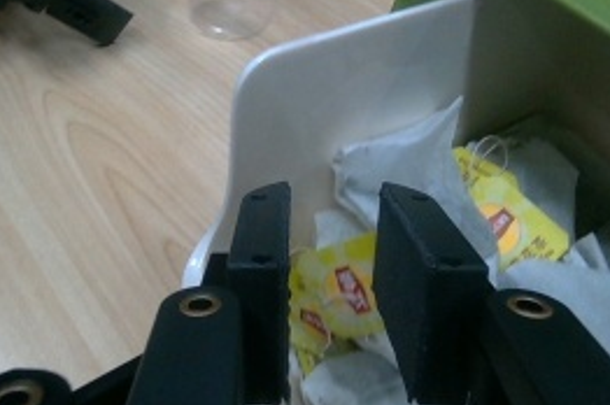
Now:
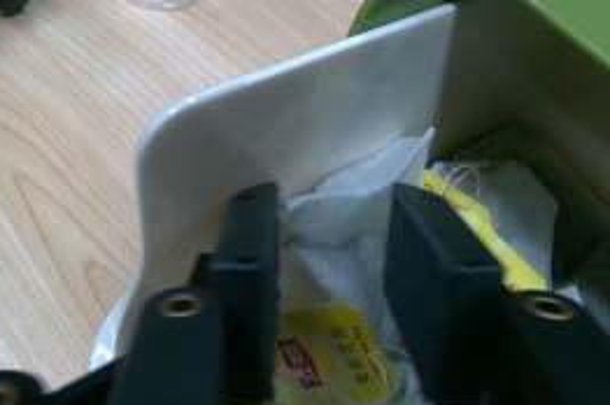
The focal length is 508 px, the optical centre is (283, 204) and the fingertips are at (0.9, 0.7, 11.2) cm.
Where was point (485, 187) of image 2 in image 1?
[512, 159]
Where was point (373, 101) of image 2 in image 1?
[411, 75]
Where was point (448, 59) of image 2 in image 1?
[472, 41]
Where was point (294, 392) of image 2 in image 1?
[346, 319]
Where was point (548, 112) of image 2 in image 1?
[568, 100]
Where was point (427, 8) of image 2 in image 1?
out of view
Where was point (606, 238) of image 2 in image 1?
out of view
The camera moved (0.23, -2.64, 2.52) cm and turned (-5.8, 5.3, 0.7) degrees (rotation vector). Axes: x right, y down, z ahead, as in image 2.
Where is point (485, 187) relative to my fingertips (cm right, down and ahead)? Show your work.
Same point in image 1: (512, 159)
Lens distortion: small
With the camera's turn undone = (512, 159) rotated by (5.8, -5.3, -0.7) degrees = (459, 107)
Parallax in y = 107 − 187 = -80 px
Pixels from centre = 107 − 204 = -97 px
Depth = (focal length × move down − pixels from centre × move ahead) ÷ parallax = (508 × (-2.64) − (-97) × 2.52) ÷ (-80) = (-1341.12 − (-244.44)) ÷ (-80) = -1096.68 ÷ (-80) = 13.7 cm
Right of the camera = (x − centre x) × depth ÷ focal length = (485 − 283) × 13.7 ÷ 508 = 5.4 cm
Down from the camera = (y − centre y) × depth ÷ focal length = (187 − 204) × 13.7 ÷ 508 = -0.5 cm
Offset = (right, down, depth) − fingertips = (5.4, -0.5, 13.7) − (0.9, 0.7, 11.2) = (4.5, -1.2, 2.5) cm
Would closing now pinch that exact spot? no
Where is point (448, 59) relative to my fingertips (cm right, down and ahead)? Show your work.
Same point in image 1: (472, 41)
Lens distortion: small
With the camera's turn undone = (472, 41) rotated by (5.8, -5.3, -0.7) degrees = (424, -14)
Parallax in y = -14 − 59 = -73 px
Pixels from centre = -14 − 204 = -218 px
Depth = (focal length × move down − pixels from centre × move ahead) ÷ parallax = (508 × (-2.64) − (-218) × 2.52) ÷ (-73) = (-1341.12 − (-549.36)) ÷ (-73) = -791.76 ÷ (-73) = 10.8 cm
Right of the camera = (x − centre x) × depth ÷ focal length = (448 − 283) × 10.8 ÷ 508 = 3.5 cm
Down from the camera = (y − centre y) × depth ÷ focal length = (59 − 204) × 10.8 ÷ 508 = -3.1 cm
Offset = (right, down, depth) − fingertips = (3.5, -3.1, 10.8) − (0.9, 0.7, 11.2) = (2.6, -3.8, -0.4) cm
Would closing now pinch that exact spot? no
